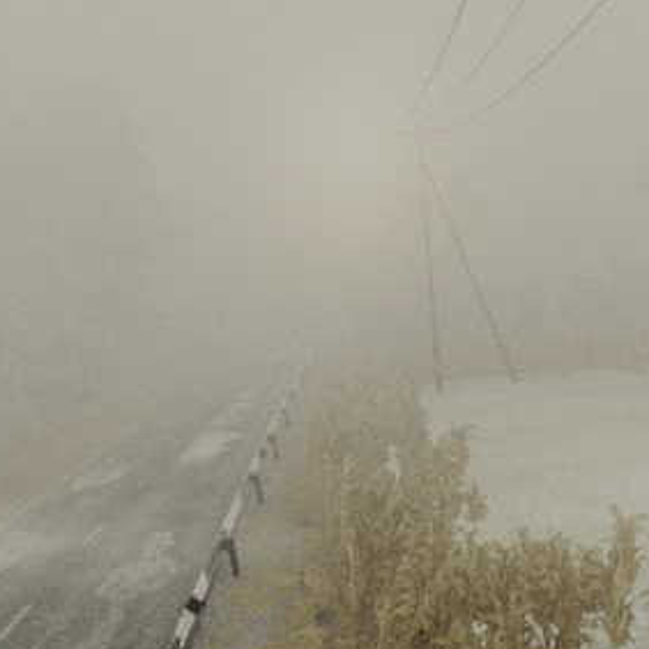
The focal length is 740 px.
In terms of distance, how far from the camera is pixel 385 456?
24.0 metres

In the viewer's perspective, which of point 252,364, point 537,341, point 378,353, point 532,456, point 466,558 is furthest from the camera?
point 252,364

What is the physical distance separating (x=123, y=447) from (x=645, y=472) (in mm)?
21642

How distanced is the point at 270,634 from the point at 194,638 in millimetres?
1498

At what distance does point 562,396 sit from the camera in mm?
30558

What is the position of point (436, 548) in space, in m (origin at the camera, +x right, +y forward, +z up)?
(2.25, 14.06, -4.48)

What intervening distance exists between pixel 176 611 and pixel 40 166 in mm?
32390

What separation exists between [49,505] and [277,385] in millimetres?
19881

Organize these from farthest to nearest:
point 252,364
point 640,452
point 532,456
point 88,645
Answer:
point 252,364 > point 532,456 > point 640,452 > point 88,645

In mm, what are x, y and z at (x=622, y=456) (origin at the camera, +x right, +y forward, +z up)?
(9315, 21661, -4164)

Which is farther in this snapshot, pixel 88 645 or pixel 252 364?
pixel 252 364

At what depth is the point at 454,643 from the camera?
32.7 ft

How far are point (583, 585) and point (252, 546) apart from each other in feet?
28.6

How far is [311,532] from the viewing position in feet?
57.6

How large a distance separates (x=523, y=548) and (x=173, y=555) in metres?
8.79

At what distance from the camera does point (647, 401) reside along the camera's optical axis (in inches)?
1075

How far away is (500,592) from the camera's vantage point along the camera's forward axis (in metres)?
10.7

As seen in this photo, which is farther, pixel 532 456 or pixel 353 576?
pixel 532 456

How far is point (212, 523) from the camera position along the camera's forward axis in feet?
65.1

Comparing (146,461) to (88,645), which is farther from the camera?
(146,461)
